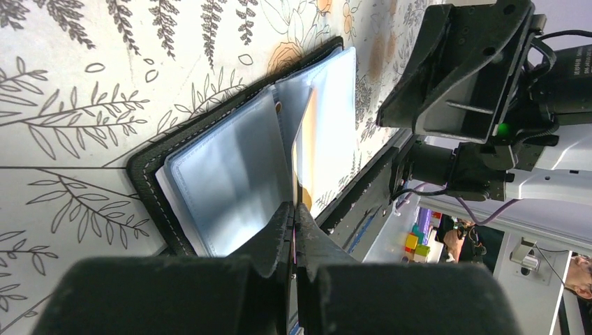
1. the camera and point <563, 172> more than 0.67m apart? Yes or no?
no
